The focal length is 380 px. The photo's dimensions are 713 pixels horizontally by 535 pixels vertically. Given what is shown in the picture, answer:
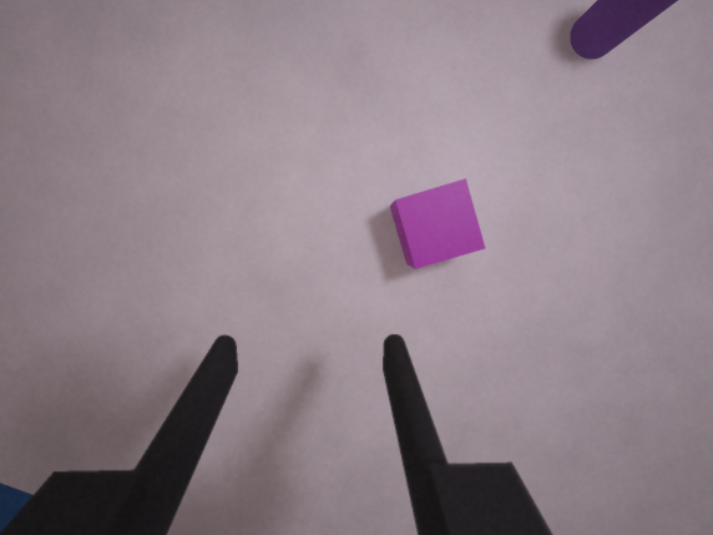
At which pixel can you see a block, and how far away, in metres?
(436, 225), 0.214 metres

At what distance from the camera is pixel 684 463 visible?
0.266 meters

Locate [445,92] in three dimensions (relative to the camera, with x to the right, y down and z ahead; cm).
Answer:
(5.9, -11.5, 24.8)

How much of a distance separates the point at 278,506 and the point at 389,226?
21.1 centimetres

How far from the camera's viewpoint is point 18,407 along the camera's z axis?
266mm

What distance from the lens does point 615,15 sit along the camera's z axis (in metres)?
0.206

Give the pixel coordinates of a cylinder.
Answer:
[636, 3]

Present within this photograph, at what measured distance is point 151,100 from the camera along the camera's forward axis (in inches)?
9.83

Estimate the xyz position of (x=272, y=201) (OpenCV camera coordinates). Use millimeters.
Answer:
(-57, -45, 254)

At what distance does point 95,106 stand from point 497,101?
26.8 cm

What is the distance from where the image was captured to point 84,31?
0.247m

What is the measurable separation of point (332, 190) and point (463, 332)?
0.131 meters

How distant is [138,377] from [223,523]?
119 mm

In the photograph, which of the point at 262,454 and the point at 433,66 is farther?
the point at 262,454

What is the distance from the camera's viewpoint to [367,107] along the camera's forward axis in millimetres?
249

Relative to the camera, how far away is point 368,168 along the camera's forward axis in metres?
0.252

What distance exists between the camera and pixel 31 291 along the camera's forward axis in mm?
260
